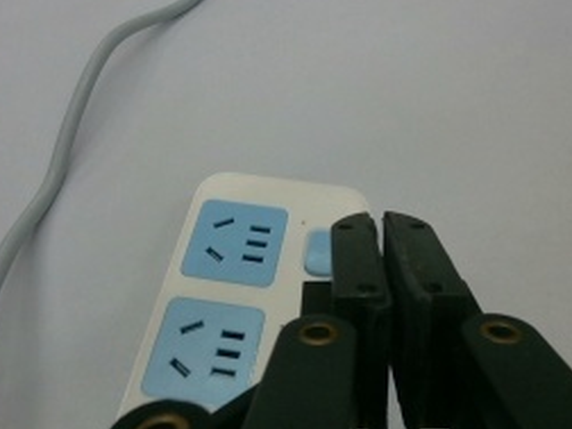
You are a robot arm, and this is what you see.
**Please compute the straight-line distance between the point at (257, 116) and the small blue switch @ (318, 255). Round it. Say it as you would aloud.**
Eleven centimetres.

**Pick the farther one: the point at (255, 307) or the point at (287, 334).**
The point at (255, 307).

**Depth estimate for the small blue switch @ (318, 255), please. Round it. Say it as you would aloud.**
Eighteen centimetres.

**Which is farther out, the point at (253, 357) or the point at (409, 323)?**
The point at (253, 357).

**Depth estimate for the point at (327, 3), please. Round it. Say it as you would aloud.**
Thirty-one centimetres.

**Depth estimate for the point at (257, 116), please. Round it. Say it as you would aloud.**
Twenty-six centimetres.

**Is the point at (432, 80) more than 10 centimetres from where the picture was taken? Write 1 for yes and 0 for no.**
1

